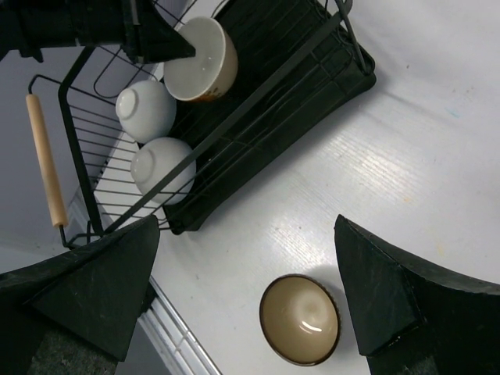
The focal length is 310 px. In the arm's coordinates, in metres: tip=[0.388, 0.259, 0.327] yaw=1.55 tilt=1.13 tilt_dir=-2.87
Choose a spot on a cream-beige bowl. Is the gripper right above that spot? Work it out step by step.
Cream-beige bowl: pixel (299, 316)
Going straight down, the gripper lands at: (377, 234)
Offset right in the picture ≈ -0.111 m
Offset up in the picture ≈ -0.115 m
Picture right, in the arm's axes = (cos(yaw), sin(yaw)) = (cos(1.55), sin(1.55)) = (0.021, 1.000)
Picture up, in the arm's axes = (-sin(yaw), cos(yaw)) = (-1.000, 0.021)
Move = offset right × picture right + offset up × picture up = -0.111 × (0.021, 1.000) + (-0.115) × (-1.000, 0.021) = (0.113, -0.113) m
Goal = tip + move = (0.388, 0.259) + (0.113, -0.113) = (0.501, 0.146) m
Length of the move = √(0.113² + (-0.113)²) = 0.160 m
Lined up (within 0.02 m)? 0.160 ≥ 0.02, so no
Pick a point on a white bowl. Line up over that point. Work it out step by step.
White bowl: pixel (146, 108)
Going straight down, the gripper lands at: (377, 234)
Offset right in the picture ≈ -0.338 m
Offset up in the picture ≈ 0.212 m
Picture right, in the arm's axes = (cos(yaw), sin(yaw)) = (cos(1.55), sin(1.55)) = (0.021, 1.000)
Picture up, in the arm's axes = (-sin(yaw), cos(yaw)) = (-1.000, 0.021)
Move = offset right × picture right + offset up × picture up = -0.338 × (0.021, 1.000) + 0.212 × (-1.000, 0.021) = (-0.219, -0.334) m
Goal = tip + move = (0.388, 0.259) + (-0.219, -0.334) = (0.169, -0.075) m
Length of the move = √((-0.219)² + (-0.334)²) = 0.399 m
Lined up before the move (within 0.02 m)? 0.399 ≥ 0.02, so no
